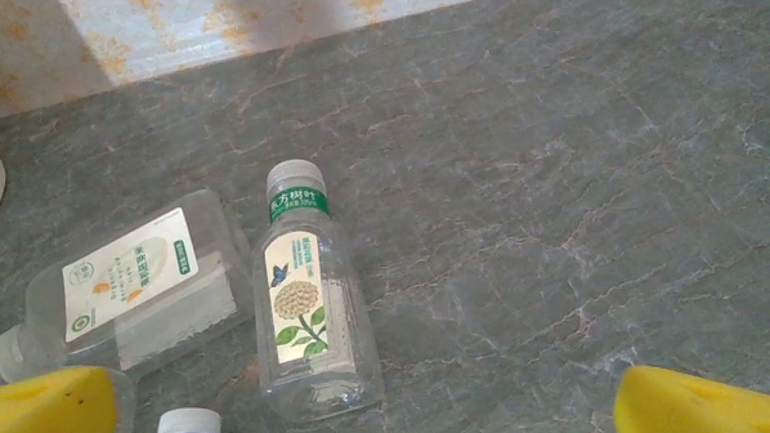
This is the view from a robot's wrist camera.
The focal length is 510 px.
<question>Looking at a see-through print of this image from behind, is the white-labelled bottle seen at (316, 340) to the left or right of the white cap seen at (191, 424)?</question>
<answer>left</answer>
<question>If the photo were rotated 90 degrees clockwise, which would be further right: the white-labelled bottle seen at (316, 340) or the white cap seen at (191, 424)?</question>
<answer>the white-labelled bottle</answer>
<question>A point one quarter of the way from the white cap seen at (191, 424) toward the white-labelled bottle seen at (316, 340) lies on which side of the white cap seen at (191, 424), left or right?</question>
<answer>right</answer>
